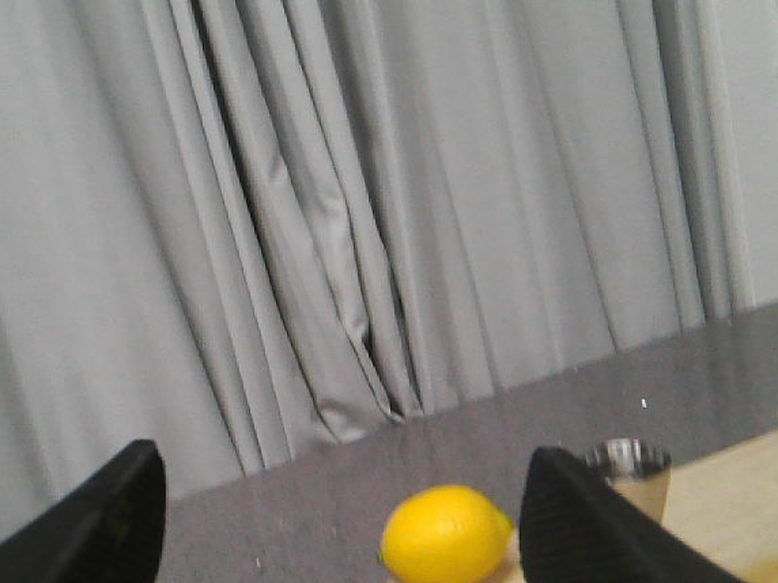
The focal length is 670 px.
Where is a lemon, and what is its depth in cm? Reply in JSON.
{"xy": [445, 540], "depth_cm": 43.4}
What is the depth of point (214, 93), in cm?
71.5
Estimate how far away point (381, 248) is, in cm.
79.2
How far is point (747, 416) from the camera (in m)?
0.662
